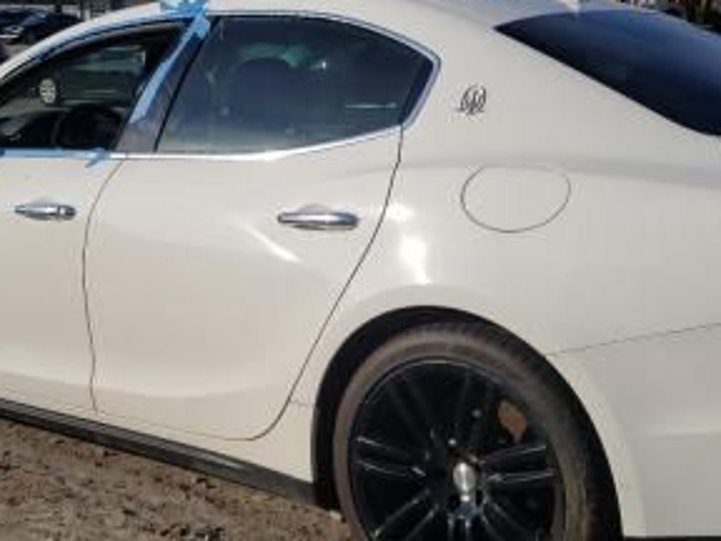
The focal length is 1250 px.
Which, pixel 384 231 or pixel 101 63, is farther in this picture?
pixel 101 63

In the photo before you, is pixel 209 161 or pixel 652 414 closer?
pixel 652 414

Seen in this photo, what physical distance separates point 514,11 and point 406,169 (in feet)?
2.12

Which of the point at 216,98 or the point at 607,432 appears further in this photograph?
the point at 216,98

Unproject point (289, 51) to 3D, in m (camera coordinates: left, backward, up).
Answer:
(0.20, -3.57, 0.62)

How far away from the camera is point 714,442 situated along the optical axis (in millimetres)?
2635

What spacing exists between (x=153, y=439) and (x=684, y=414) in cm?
167

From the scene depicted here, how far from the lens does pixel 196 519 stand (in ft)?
12.7

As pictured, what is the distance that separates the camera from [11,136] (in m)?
4.32

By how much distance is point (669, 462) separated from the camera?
268 cm

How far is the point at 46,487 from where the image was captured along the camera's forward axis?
13.5 ft

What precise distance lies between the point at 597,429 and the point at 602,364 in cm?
16

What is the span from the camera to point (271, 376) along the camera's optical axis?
332 cm

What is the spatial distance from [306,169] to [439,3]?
23.3 inches

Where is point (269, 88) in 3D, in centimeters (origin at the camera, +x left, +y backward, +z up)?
(26, -357, 51)

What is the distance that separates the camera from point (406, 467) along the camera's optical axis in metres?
3.12

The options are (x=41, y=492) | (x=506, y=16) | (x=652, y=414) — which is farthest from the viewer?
(x=41, y=492)

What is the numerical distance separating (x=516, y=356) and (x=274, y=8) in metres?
1.41

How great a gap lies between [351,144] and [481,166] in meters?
0.43

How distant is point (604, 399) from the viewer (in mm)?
2726

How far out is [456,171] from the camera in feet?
9.95

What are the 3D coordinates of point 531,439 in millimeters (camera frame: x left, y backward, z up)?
(-396, -2882, -390)

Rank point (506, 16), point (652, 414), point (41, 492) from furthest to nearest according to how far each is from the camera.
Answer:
1. point (41, 492)
2. point (506, 16)
3. point (652, 414)
